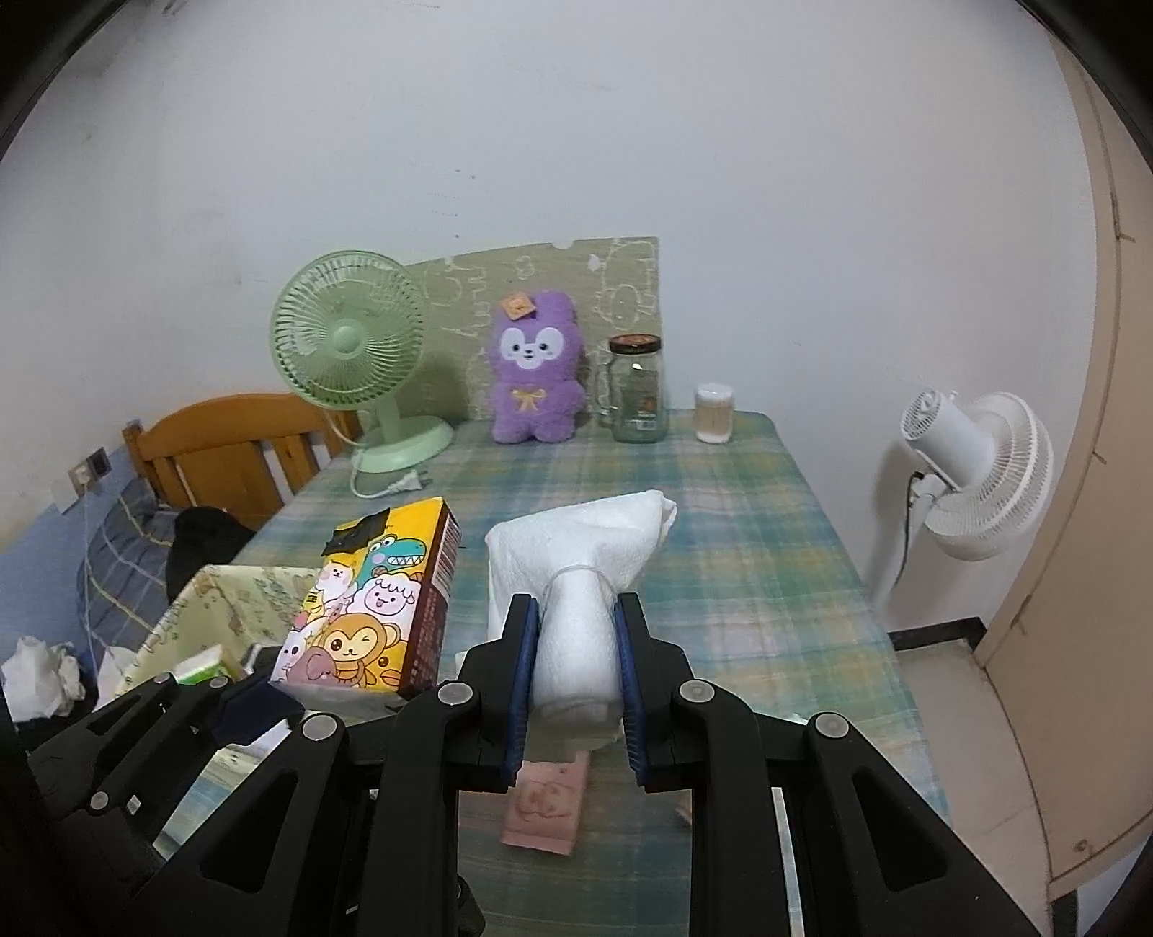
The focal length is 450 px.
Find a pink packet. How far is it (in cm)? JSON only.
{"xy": [542, 818], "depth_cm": 20.3}
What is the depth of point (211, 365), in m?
0.719
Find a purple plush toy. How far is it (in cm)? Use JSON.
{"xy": [534, 352], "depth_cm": 59.6}
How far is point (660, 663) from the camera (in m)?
0.089
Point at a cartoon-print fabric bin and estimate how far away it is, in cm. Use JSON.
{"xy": [234, 606], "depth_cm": 29.3}
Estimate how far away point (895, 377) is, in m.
0.610
